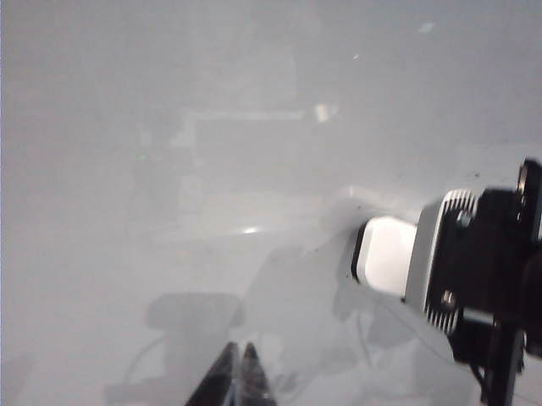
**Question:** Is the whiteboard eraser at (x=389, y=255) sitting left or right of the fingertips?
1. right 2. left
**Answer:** 1.

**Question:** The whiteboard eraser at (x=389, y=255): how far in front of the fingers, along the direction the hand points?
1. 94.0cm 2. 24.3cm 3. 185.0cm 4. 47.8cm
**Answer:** 2.

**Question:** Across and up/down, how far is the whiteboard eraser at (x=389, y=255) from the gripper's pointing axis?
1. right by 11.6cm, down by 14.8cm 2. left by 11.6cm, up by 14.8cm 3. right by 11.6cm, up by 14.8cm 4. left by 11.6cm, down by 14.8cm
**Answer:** 1.

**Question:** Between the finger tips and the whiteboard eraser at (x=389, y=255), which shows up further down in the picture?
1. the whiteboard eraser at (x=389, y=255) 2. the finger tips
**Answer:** 2.

